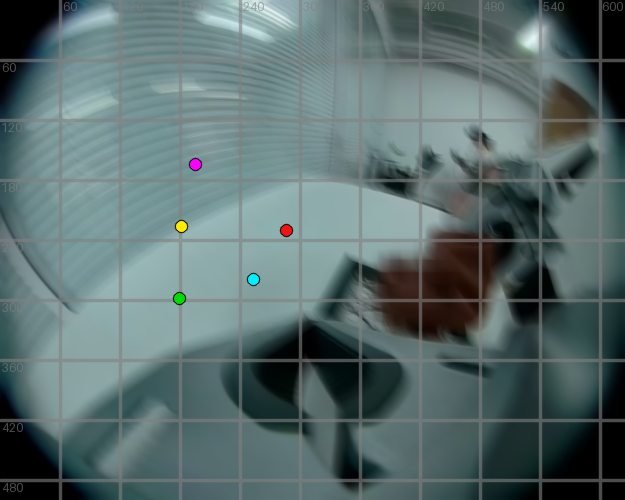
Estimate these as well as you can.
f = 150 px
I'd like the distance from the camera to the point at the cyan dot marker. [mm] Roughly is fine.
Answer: around 174mm
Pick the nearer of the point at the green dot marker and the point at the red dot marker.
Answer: the point at the green dot marker
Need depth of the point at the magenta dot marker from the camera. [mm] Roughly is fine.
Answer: around 244mm
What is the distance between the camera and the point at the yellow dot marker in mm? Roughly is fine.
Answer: around 258mm
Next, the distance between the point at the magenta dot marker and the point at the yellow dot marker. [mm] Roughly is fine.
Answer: around 140mm
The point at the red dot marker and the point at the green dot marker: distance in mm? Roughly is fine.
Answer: around 194mm
